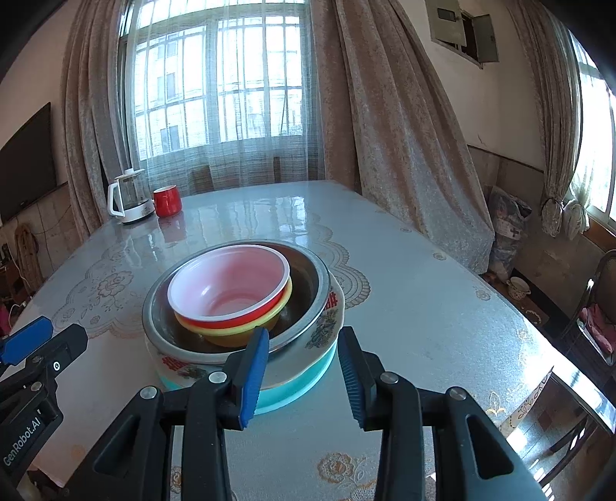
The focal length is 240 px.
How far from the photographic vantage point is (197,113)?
0.955 metres

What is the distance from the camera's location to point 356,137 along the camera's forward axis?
0.931 meters

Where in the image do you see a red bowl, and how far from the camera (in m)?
(231, 285), 0.254 m

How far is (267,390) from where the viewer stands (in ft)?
0.561

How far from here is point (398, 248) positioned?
1.363ft

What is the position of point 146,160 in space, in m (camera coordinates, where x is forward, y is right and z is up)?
(0.930, -0.811, 0.563)

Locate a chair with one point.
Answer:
[605,306]

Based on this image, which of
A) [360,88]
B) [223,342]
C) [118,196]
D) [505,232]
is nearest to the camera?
[223,342]

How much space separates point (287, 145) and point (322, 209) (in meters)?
0.676

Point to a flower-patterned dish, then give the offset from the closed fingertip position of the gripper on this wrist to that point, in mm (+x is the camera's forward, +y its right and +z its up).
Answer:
(327, 320), offset (71, 20, -8)

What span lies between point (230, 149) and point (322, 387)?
3.753ft

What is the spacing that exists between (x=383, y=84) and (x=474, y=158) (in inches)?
46.10

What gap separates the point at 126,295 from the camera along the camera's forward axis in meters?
0.310

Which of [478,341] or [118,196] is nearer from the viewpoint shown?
[478,341]

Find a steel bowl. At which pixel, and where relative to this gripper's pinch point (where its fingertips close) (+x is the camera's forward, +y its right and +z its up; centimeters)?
(308, 281), offset (8.8, 0.4, 2.5)

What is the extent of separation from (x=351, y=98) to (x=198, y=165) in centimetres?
82.2

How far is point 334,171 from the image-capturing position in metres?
1.045

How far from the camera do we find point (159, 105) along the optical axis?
876 mm

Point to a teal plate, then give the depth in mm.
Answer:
(293, 393), 175 mm

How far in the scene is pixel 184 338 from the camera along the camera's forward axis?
0.187 meters

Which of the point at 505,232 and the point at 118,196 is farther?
the point at 505,232

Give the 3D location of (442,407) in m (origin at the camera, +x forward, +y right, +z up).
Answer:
(0.062, 0.049, -0.048)
